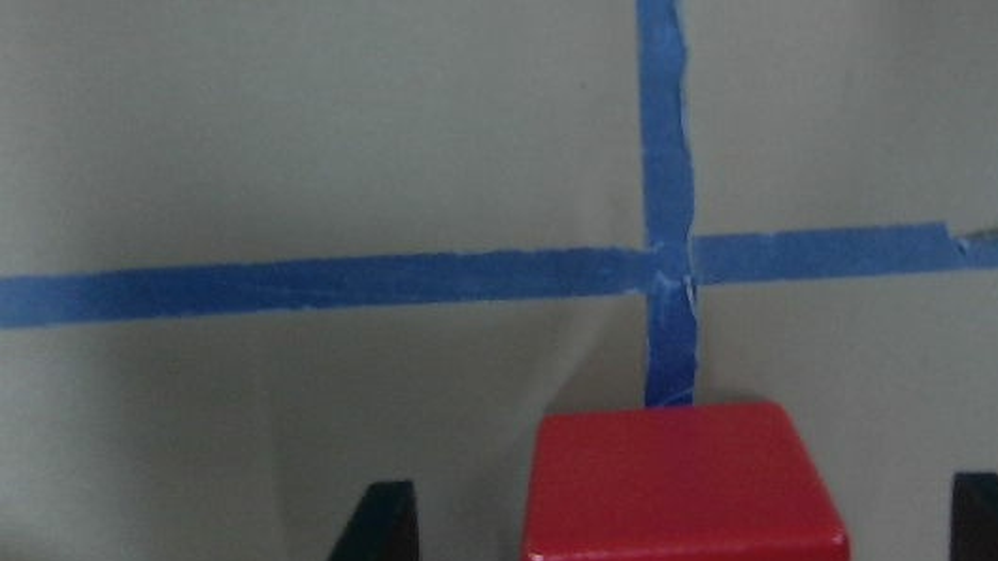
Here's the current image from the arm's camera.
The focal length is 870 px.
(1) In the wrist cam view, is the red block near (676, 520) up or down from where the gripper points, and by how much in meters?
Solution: That's 0.003 m down, gripper frame.
